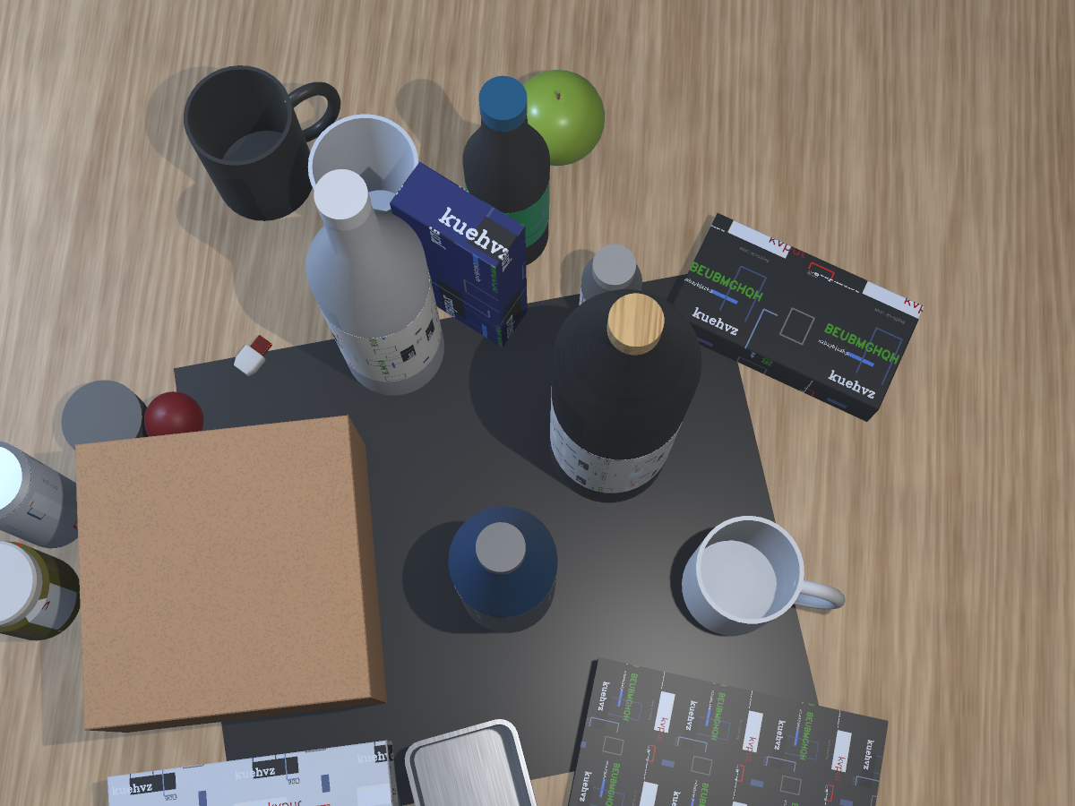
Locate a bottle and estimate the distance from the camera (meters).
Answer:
(620, 392), 0.792 meters

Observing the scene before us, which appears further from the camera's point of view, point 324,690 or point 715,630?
point 715,630

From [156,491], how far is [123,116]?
1.130ft

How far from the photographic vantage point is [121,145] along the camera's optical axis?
1.113 m

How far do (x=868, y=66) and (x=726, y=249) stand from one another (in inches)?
8.47

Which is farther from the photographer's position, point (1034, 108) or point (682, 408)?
point (1034, 108)

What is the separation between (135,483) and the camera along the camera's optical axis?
3.101 feet

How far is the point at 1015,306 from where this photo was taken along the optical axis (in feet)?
3.542

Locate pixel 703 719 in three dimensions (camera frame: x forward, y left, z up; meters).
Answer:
(0.978, -0.116, -0.221)

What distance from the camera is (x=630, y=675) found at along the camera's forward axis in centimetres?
98.5

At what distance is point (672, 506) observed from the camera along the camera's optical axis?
40.99 inches

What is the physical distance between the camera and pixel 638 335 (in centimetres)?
74.9

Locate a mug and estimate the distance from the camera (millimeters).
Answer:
(246,130), 1103 millimeters

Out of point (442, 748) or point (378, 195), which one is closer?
point (442, 748)

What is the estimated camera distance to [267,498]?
3.093ft

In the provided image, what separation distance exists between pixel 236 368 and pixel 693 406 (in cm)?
34.8

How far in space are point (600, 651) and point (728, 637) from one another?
0.094 metres

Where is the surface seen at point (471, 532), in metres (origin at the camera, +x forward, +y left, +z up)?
(0.884, 0.041, -0.082)

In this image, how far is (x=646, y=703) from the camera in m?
0.981
